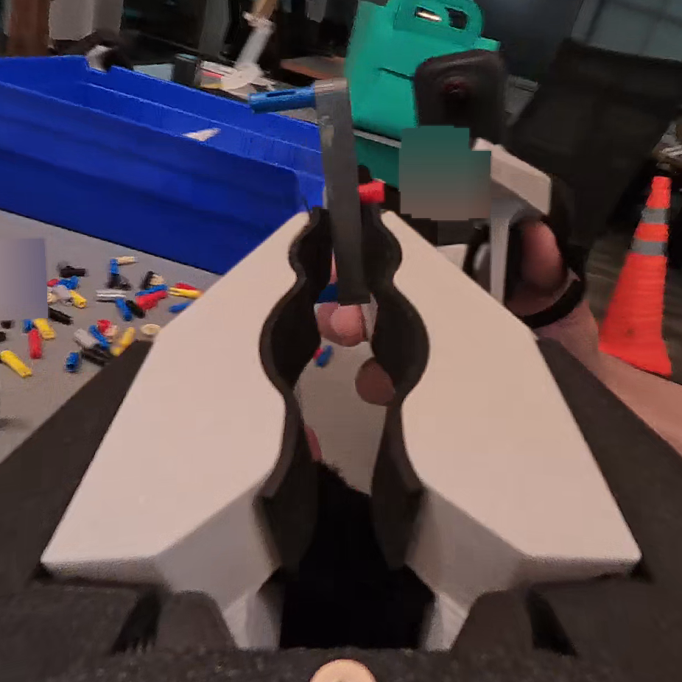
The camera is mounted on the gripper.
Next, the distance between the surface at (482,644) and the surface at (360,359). about 35.4 centimetres
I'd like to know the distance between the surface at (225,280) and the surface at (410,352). about 3.7 centimetres
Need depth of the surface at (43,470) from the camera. about 7.7 centimetres
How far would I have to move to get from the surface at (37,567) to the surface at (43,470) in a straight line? about 1.4 centimetres
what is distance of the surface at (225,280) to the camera about 10.9 centimetres
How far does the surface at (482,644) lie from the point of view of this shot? about 5.9 centimetres
